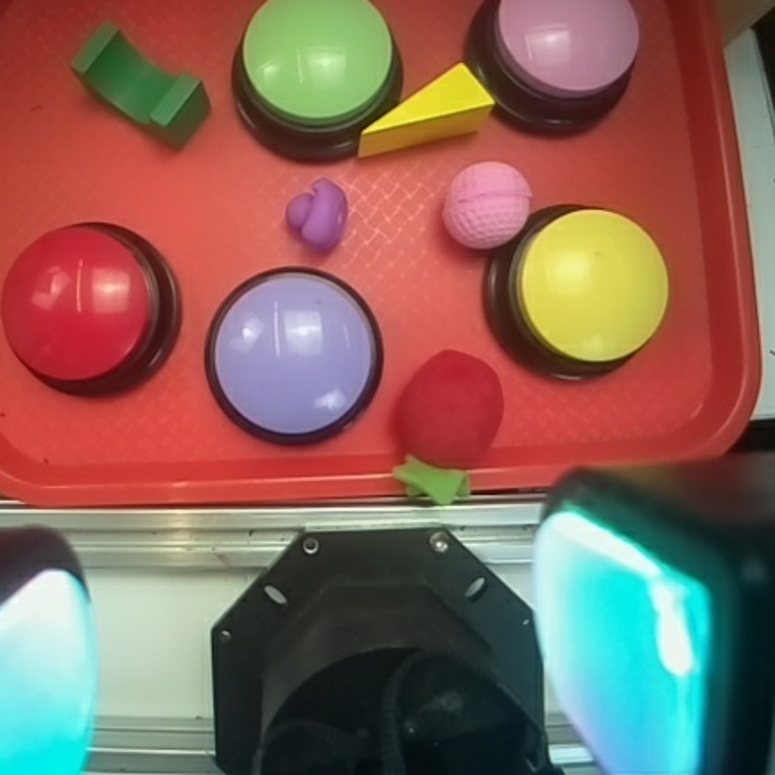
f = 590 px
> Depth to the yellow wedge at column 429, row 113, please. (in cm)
Roughly 27.6 centimetres from the viewpoint.
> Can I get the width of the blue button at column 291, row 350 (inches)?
About 3.1 inches, judging by the image.
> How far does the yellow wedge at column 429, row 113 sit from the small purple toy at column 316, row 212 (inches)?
Best guess: 2.8 inches.
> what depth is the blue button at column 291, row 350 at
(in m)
I'd say 0.265 metres.
